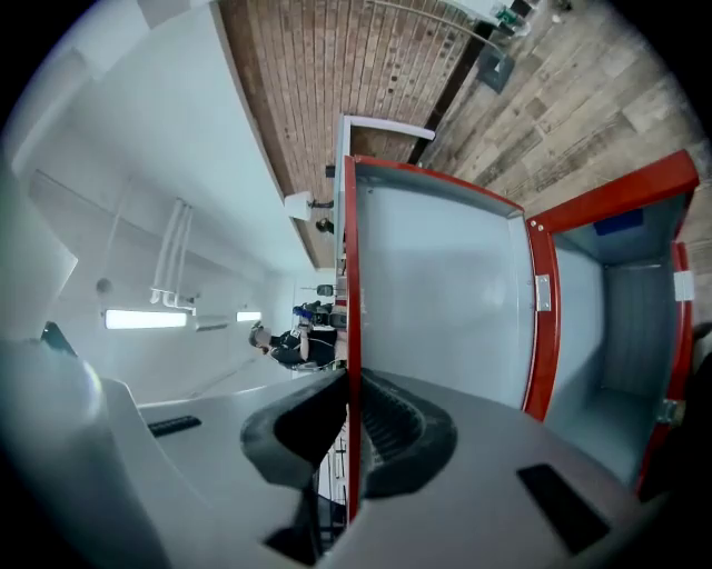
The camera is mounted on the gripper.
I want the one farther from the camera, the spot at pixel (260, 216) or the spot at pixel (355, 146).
the spot at pixel (260, 216)

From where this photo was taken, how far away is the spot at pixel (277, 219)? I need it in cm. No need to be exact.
220 cm

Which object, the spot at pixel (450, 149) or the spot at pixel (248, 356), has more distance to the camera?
the spot at pixel (248, 356)

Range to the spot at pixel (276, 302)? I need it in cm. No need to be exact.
497 cm

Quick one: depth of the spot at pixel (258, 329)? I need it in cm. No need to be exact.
142 cm

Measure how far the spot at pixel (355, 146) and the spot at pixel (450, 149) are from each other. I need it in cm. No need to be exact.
78 cm

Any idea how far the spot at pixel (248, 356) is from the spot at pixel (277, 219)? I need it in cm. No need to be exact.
416 cm

